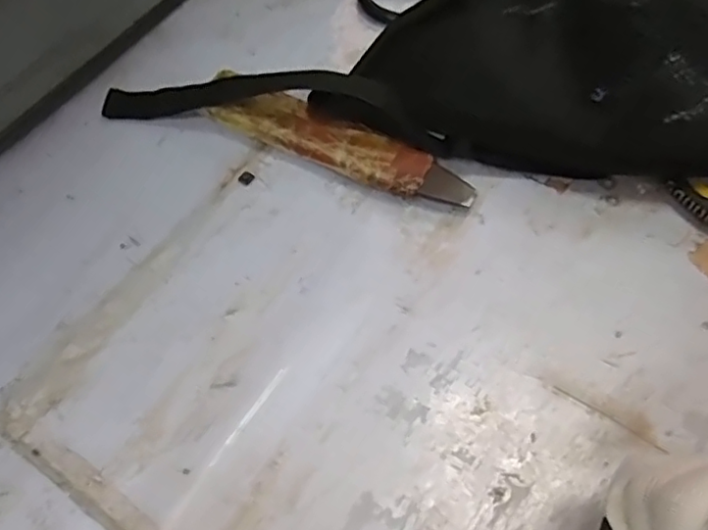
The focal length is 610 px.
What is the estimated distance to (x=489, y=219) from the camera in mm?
372

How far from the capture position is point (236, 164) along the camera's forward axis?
0.392 meters

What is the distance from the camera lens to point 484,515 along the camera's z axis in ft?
0.953

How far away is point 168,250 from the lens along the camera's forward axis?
1.196 ft

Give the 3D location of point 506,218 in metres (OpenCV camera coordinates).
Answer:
(0.092, -0.028, 0.372)

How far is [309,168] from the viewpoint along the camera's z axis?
1.281 ft

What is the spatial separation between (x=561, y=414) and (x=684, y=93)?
195 millimetres

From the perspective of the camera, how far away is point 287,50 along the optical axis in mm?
439

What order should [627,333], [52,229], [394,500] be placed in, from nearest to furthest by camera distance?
1. [394,500]
2. [627,333]
3. [52,229]

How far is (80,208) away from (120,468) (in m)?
0.165

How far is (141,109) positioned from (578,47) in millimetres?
277

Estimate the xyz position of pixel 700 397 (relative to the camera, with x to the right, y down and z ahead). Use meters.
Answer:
(0.180, 0.069, 0.316)

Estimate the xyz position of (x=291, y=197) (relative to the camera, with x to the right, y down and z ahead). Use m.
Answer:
(-0.039, -0.042, 0.381)

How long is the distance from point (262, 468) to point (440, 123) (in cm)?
23.1

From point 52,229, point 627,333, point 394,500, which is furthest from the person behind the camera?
point 52,229

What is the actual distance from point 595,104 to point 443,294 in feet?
0.466

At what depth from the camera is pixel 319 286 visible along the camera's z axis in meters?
0.353

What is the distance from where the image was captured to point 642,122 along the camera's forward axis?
1.176 feet

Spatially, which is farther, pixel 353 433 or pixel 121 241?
pixel 121 241

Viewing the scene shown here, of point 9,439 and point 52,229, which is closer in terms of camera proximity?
point 9,439

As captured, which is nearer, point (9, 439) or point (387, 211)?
point (9, 439)

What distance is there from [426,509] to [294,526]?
64 mm

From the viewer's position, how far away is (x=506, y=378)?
32.2 cm
